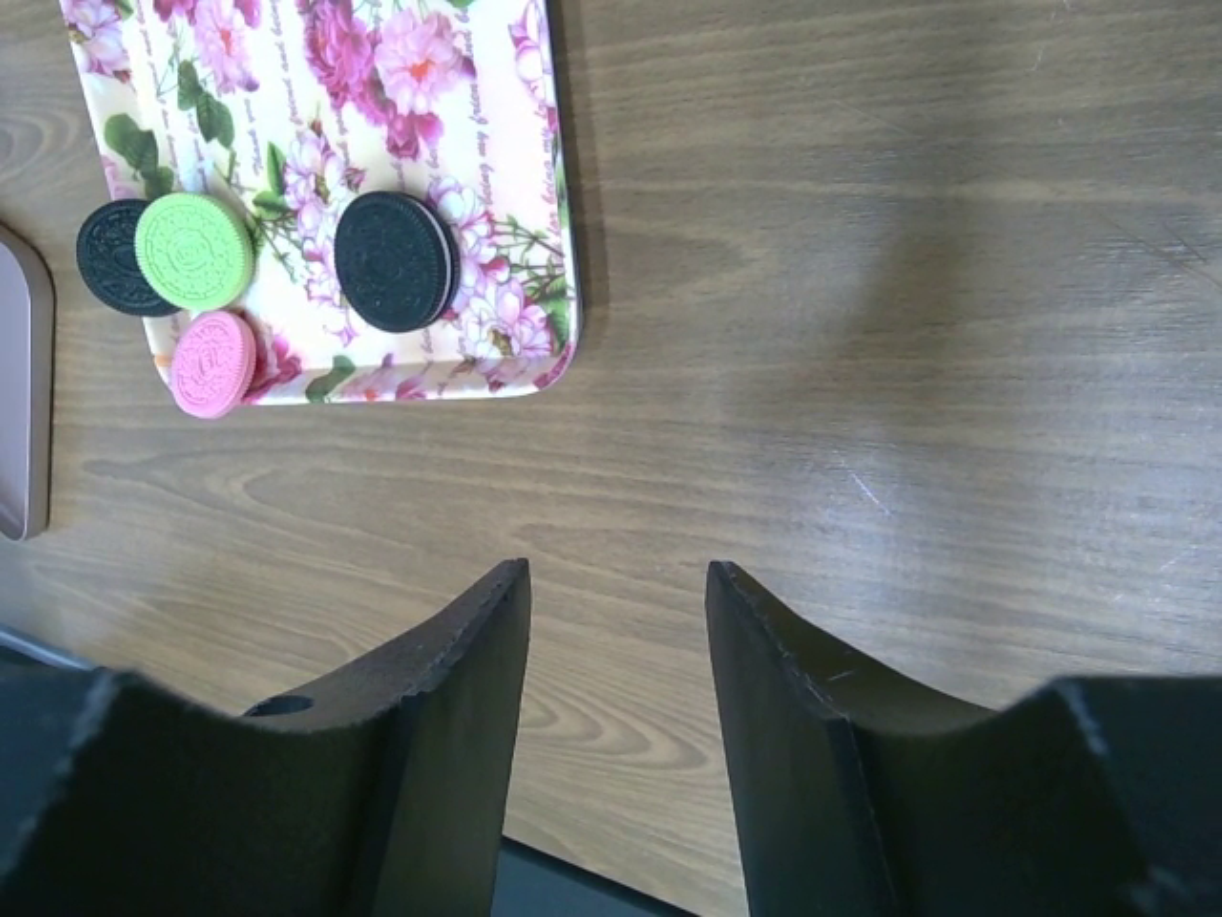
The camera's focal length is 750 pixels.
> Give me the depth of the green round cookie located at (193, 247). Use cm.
28.4 centimetres
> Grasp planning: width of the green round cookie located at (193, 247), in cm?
4.6 centimetres
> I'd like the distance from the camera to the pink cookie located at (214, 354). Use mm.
299 millimetres
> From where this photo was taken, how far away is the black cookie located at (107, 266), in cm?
29.4 centimetres
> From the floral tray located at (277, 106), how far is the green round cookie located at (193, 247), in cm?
6.4 centimetres
